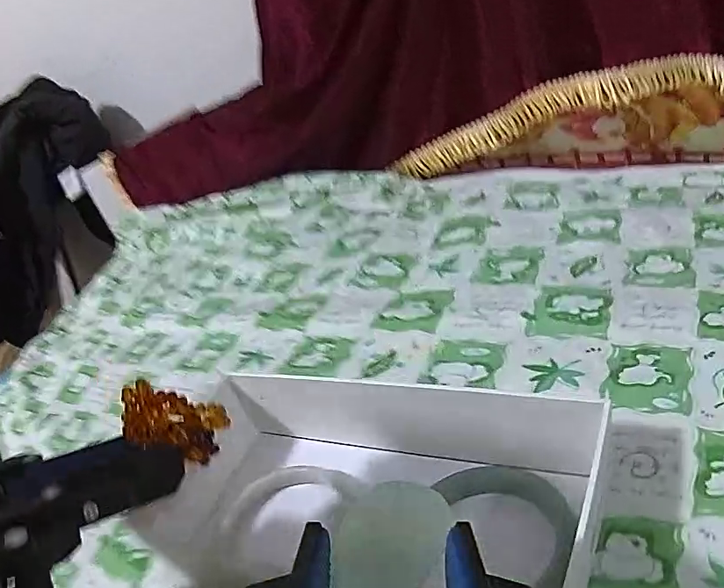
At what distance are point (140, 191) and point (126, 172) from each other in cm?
3.2

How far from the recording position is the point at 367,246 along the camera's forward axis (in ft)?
1.397

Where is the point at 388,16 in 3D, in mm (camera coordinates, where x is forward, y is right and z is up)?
(416, 19, 239)

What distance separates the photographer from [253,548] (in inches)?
8.70

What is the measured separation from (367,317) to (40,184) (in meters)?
0.894

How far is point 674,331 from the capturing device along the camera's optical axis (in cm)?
23.8

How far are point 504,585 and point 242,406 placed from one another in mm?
208

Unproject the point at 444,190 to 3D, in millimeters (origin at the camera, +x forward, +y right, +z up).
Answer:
(462, 70, 91)

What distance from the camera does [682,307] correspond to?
24.9 centimetres

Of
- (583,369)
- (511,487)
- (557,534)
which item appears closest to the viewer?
(557,534)

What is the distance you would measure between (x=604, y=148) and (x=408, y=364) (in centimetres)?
28.6

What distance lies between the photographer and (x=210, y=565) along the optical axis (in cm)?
21.9

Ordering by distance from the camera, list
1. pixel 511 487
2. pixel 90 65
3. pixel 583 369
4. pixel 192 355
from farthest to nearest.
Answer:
pixel 90 65
pixel 192 355
pixel 583 369
pixel 511 487

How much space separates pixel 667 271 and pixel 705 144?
0.187 m

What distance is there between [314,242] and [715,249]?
1.051 ft

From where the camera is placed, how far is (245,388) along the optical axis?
26.3 centimetres

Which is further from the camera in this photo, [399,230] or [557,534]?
[399,230]

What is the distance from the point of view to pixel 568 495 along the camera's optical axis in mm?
184

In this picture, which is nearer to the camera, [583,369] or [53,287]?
[583,369]

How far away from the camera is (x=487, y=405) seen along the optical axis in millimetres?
196

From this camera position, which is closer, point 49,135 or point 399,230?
point 399,230

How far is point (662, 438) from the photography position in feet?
0.635

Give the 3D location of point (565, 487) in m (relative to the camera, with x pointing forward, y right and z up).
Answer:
(0.188, 0.079, -0.072)
